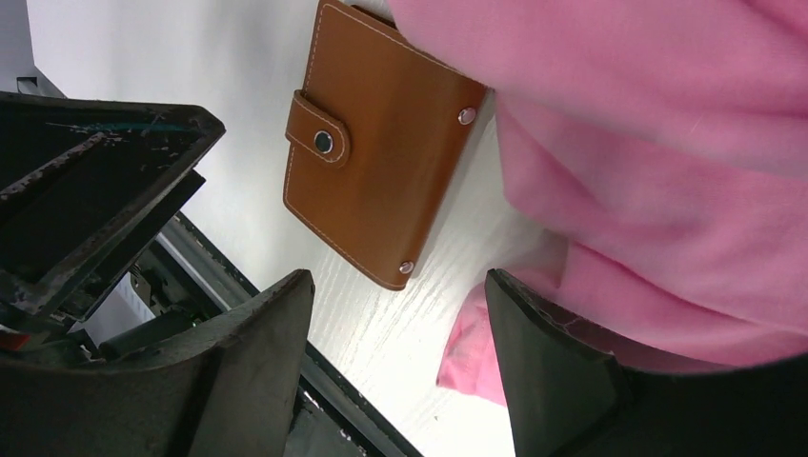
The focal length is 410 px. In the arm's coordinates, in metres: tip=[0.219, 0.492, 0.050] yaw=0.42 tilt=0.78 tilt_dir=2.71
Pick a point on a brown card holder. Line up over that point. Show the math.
Brown card holder: pixel (379, 121)
Spot straight below the gripper: (446, 244)
Offset right in the picture: about -0.022 m
Offset up in the picture: about 0.052 m
Picture right, in the arm's axes = (cos(yaw), sin(yaw)) = (cos(0.42), sin(0.42)) = (0.913, 0.408)
Picture up, in the arm's axes = (-sin(yaw), cos(yaw)) = (-0.408, 0.913)
Move = offset right * picture right + offset up * picture up = -0.022 * (0.913, 0.408) + 0.052 * (-0.408, 0.913) = (-0.041, 0.038) m
Goal = tip + move = (0.219, 0.492) + (-0.041, 0.038) = (0.178, 0.530) m
Distance to move = sqrt((-0.041)^2 + 0.038^2) = 0.056 m
Lined up before the move (within 0.02 m)? 0.056 >= 0.02, so no
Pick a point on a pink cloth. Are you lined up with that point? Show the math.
Pink cloth: pixel (652, 88)
Spot straight below the gripper: (446, 244)
Offset right in the picture: about 0.070 m
Offset up in the picture: about 0.065 m
Picture right, in the arm's axes = (cos(yaw), sin(yaw)) = (cos(0.42), sin(0.42)) = (0.913, 0.408)
Picture up, in the arm's axes = (-sin(yaw), cos(yaw)) = (-0.408, 0.913)
Move = offset right * picture right + offset up * picture up = 0.070 * (0.913, 0.408) + 0.065 * (-0.408, 0.913) = (0.037, 0.088) m
Goal = tip + move = (0.219, 0.492) + (0.037, 0.088) = (0.256, 0.580) m
Distance to move = sqrt(0.037^2 + 0.088^2) = 0.095 m
Lined up (within 0.02 m)? 0.095 >= 0.02, so no
